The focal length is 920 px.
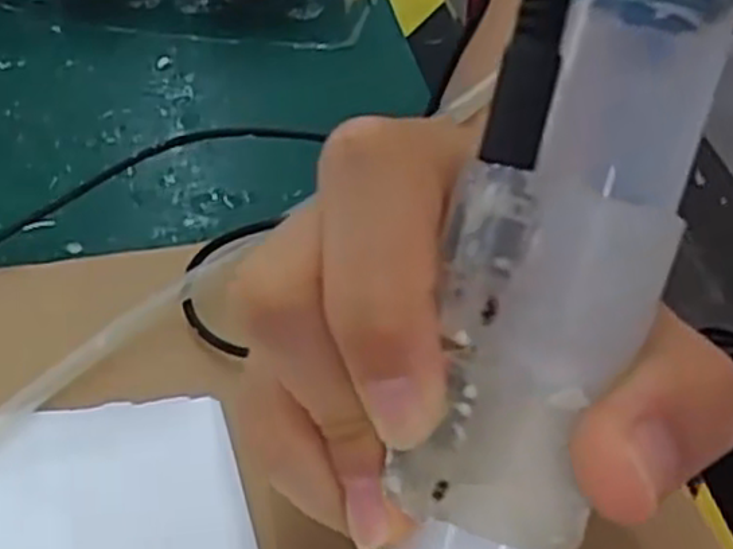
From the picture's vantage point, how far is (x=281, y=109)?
352 mm

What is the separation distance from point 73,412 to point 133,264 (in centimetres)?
6.0

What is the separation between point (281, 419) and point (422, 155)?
51 millimetres

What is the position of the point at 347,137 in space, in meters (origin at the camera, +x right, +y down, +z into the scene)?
(-0.003, -0.020, 0.137)

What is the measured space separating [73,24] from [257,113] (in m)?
0.098

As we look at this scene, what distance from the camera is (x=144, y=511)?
0.223 meters

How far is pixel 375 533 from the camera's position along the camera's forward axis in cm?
15.2

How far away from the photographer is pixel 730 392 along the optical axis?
5.73 inches

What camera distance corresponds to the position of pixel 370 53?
1.232ft

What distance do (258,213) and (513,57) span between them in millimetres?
181

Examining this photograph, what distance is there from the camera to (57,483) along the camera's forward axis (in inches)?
8.94

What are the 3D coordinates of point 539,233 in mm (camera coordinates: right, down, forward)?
(25, -6, 140)

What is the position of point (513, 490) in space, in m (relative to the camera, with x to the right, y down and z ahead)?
(0.021, 0.032, 0.144)

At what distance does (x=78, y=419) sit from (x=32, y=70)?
0.177m

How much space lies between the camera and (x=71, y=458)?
0.232 metres

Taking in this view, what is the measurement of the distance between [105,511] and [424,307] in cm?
12.7

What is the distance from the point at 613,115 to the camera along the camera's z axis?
0.161 meters

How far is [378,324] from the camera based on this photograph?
0.131 metres
